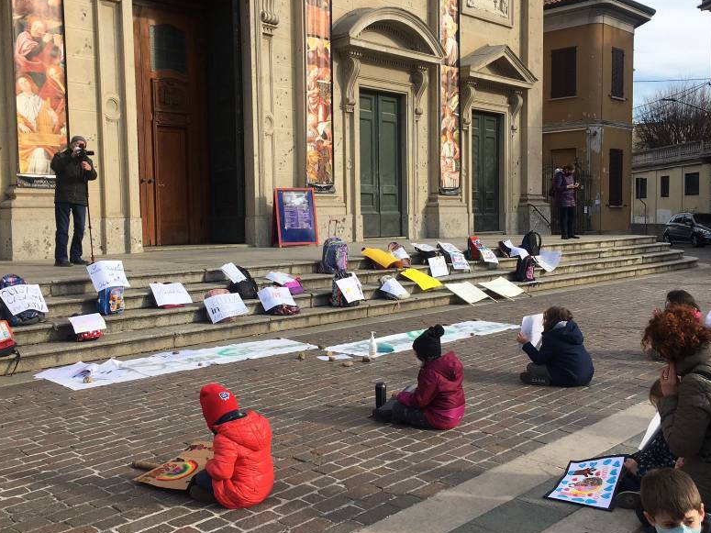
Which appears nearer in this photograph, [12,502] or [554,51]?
[12,502]

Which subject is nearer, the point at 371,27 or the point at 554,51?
the point at 371,27

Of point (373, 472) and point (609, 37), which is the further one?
point (609, 37)

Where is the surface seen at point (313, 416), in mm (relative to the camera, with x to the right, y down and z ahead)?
(-353, 1248, 6157)

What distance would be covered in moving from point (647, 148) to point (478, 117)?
40835 mm

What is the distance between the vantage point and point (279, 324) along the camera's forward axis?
33.3 feet

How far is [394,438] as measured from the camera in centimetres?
561

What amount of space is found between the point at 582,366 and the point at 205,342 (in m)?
4.61

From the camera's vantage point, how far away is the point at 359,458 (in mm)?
5152

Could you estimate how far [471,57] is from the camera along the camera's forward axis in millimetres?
20265

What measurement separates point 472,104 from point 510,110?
195 cm

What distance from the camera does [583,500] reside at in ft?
14.1

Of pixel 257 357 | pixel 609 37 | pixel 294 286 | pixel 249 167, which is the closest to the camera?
pixel 257 357

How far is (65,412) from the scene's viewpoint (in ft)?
20.5

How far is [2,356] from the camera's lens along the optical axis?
7555 mm

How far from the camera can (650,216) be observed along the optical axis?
49017mm

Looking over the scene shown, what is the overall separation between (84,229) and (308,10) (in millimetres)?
7014

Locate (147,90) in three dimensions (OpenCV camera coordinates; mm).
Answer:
(-4399, -3719, 15602)

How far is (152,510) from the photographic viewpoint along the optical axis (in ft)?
13.9

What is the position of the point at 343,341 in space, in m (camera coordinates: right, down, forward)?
(-0.15, 0.97, 9.51)

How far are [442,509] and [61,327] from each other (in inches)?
226

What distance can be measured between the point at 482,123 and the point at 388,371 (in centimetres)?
1508

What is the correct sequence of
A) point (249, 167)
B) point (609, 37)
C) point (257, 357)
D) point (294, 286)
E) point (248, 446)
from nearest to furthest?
point (248, 446)
point (257, 357)
point (294, 286)
point (249, 167)
point (609, 37)
